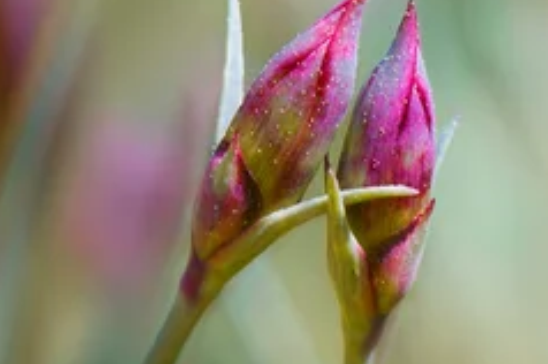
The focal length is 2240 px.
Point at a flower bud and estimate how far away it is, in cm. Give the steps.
Position in the image: (392, 162)
Endpoints: (385, 312), (408, 3)
Size in pixels = sqrt((408 - 385)^2 + (312 - 3)^2) = 310 px
True size: about 1.6 cm
Depth = focal length * true size / size in pixels = 2240 * 1.6 / 310 = 11.6 cm
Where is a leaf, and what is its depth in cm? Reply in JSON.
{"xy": [231, 61], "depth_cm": 11.5}
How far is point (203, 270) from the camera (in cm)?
11.3
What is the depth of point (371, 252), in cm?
11.7
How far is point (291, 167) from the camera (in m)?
0.11
